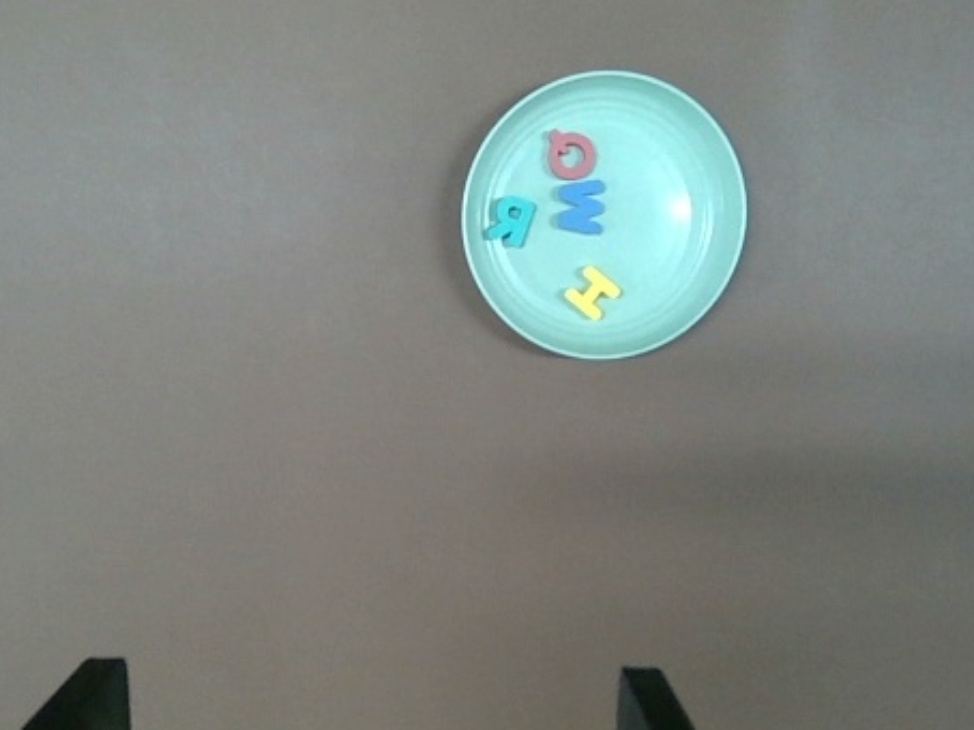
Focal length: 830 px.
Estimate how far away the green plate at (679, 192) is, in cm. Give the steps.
Actual size: about 20.0 cm
Edge pixels: (568, 356), (638, 77)
Size in pixels = sqrt((638 - 568)^2 + (356 - 77)^2) = 288 px
Distance from the camera = focal length * actual size / size in pixels = 830 * 20.0 / 288 = 57.6 cm
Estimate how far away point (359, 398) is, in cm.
63.7
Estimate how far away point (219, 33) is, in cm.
59.5
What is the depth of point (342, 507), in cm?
65.1
